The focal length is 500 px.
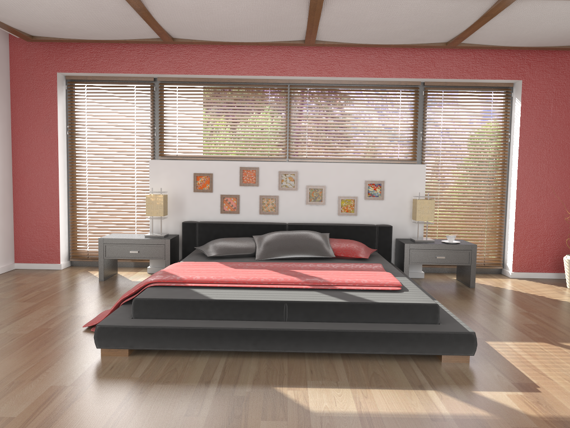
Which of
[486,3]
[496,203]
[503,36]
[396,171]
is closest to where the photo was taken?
[486,3]

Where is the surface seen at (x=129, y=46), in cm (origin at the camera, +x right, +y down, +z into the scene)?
(-163, -176, 521)

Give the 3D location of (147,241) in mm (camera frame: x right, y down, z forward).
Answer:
(-1337, 264, 4819)

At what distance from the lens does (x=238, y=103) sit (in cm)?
544

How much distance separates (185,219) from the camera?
5.25m

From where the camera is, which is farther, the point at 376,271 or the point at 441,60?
the point at 441,60

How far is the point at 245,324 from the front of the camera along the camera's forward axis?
2909 mm

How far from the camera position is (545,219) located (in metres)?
5.33

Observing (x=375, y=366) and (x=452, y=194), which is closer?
(x=375, y=366)

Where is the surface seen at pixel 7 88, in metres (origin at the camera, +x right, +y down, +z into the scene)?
(-2.91, -1.31, 5.20)

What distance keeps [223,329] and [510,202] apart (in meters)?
3.92

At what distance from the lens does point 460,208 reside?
5.49 m

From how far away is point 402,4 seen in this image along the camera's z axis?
12.2 feet

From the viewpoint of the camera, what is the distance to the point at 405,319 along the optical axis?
2.97m

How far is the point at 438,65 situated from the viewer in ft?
17.1

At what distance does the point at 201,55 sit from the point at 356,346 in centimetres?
363

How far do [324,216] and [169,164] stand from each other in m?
1.71

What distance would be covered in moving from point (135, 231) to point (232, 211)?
3.88 feet

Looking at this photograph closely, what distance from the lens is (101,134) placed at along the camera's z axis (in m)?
5.47

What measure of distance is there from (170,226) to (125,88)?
5.37 ft

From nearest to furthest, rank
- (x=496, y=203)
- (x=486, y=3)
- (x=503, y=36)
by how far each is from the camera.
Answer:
(x=486, y=3) → (x=503, y=36) → (x=496, y=203)

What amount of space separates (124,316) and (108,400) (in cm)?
77

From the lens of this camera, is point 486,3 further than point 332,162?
No
